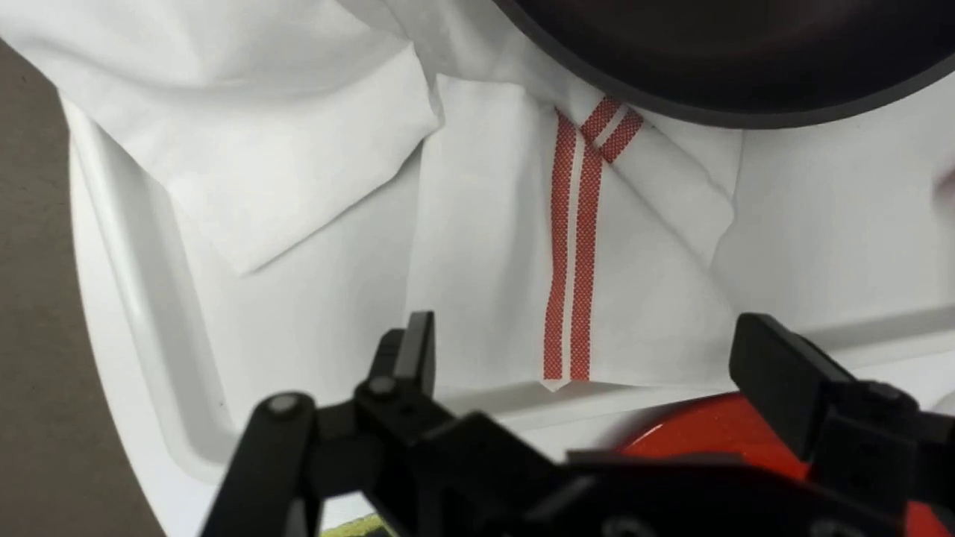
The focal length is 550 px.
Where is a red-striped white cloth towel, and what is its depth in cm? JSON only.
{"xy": [575, 215], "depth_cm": 25.9}
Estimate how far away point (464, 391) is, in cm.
31.1
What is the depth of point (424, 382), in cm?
12.6
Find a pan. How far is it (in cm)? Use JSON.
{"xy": [741, 64], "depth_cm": 27.3}
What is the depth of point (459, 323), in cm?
26.5
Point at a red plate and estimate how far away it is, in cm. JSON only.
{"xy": [718, 426], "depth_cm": 30.3}
